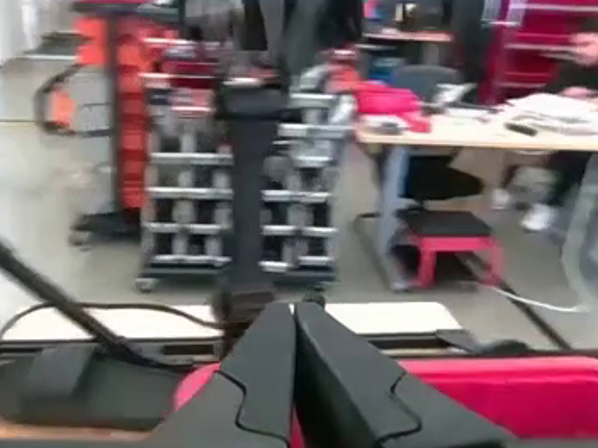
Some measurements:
Determine whether pixel (444, 423) is located at a distance greater than 0.084 feet from the camera. Return a boolean.
true
Compare pixel (155, 22) with pixel (588, 216): which one is closer to the camera?
pixel (155, 22)
what is distance of pixel (462, 294) to the camera
Give it in feet. Just the number.
8.6
I need to know which is nearer the camera, pixel (114, 229) or pixel (102, 33).
pixel (102, 33)
How far away from the viewer does pixel (175, 182) sit in feet? Just the number.
7.3
